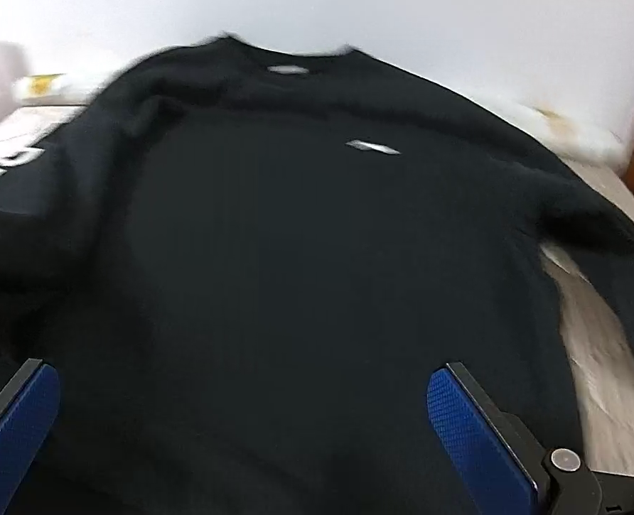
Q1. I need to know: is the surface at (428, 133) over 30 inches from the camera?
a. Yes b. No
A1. b

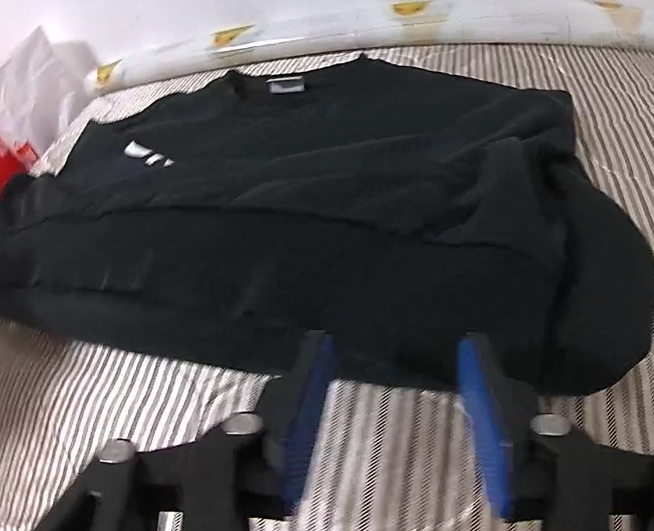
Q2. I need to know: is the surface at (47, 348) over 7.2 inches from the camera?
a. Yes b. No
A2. a

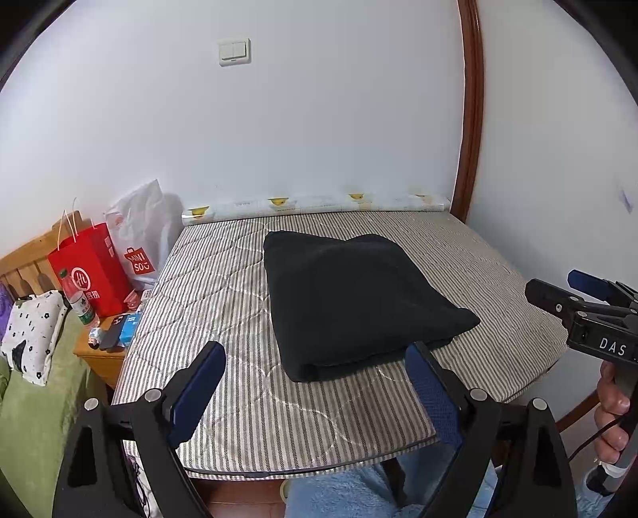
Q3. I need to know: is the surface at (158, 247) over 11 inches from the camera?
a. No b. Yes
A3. b

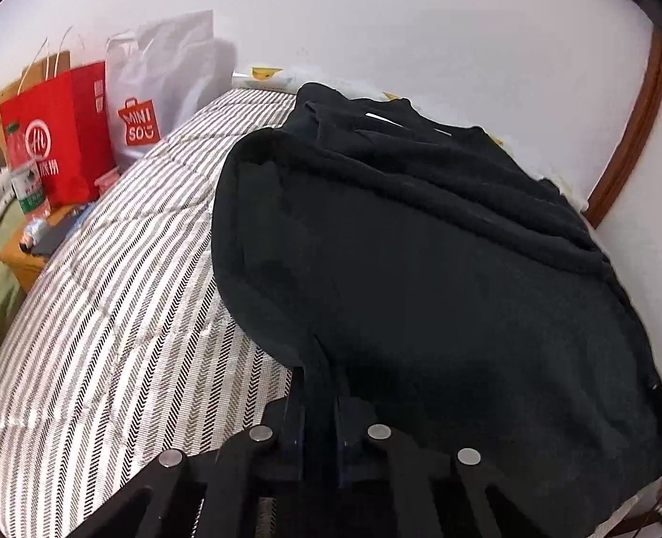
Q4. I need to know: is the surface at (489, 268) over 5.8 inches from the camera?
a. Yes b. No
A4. a

